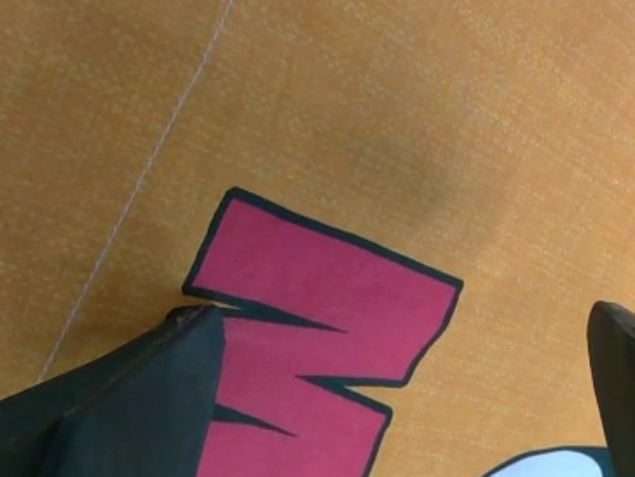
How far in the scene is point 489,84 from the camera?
0.158 metres

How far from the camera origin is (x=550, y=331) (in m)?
0.200

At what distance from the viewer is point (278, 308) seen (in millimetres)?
155

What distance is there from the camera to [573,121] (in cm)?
17.4

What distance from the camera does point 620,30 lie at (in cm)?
17.0

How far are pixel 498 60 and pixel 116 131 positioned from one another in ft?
0.285

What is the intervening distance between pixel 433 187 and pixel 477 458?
94 mm

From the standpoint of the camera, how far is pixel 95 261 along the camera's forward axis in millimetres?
134

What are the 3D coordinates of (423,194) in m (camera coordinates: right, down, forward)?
(0.025, -0.010, 0.161)

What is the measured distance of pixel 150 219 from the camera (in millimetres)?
135

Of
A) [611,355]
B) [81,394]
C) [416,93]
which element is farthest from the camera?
[416,93]

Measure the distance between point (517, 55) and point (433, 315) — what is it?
69 mm

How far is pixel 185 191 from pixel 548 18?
0.095 metres

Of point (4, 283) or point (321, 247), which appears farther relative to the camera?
point (321, 247)

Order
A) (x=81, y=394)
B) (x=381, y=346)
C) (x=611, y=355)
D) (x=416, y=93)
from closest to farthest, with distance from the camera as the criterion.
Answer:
(x=81, y=394)
(x=611, y=355)
(x=416, y=93)
(x=381, y=346)

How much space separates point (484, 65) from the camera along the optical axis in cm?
15.6

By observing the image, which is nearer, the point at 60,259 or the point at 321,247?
the point at 60,259

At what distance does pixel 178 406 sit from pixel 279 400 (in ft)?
0.136

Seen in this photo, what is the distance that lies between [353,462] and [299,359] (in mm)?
40

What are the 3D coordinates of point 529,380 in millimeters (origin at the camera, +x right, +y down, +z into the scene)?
(65, 43, 203)

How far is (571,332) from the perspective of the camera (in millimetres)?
204

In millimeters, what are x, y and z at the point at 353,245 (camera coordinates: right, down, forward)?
(9, 2, 158)

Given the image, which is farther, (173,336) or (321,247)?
(321,247)
